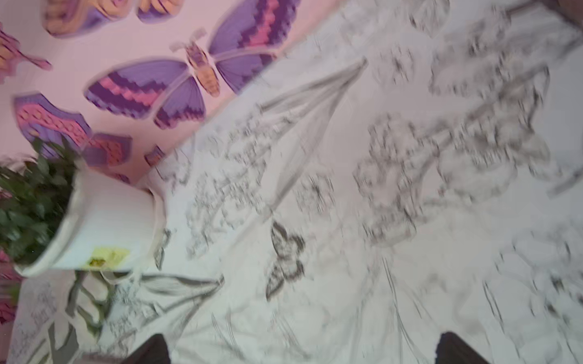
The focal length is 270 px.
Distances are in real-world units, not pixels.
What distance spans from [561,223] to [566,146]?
0.064 meters

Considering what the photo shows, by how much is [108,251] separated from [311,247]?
1.020 ft

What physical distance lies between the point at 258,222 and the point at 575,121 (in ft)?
1.120

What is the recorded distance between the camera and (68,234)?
14.14 inches

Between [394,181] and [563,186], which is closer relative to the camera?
[563,186]

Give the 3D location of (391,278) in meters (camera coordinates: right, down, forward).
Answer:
(0.100, 0.090, 0.265)

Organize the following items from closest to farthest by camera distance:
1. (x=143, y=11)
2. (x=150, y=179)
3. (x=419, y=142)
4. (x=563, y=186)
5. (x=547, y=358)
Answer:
(x=547, y=358) → (x=563, y=186) → (x=419, y=142) → (x=143, y=11) → (x=150, y=179)

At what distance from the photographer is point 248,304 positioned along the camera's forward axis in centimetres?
34.3

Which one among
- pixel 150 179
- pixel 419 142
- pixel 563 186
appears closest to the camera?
pixel 563 186

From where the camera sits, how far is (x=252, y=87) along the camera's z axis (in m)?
0.483

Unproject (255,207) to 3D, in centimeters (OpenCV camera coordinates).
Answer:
(-5.0, 3.4, 39.0)

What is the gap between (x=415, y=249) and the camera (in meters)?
0.263

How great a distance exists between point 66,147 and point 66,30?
0.151m

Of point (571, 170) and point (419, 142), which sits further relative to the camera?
point (419, 142)

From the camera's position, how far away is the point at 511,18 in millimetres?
289

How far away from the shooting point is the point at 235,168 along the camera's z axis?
0.439m

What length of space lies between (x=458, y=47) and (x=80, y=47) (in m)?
0.504

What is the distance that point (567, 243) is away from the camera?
0.205 metres

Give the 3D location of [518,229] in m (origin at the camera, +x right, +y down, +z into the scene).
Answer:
(0.194, 0.038, 0.225)

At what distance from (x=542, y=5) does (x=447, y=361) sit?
36.0 cm

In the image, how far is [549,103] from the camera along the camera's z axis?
24.4 cm

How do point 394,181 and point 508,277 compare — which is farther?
point 394,181

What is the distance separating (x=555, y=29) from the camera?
0.861 ft
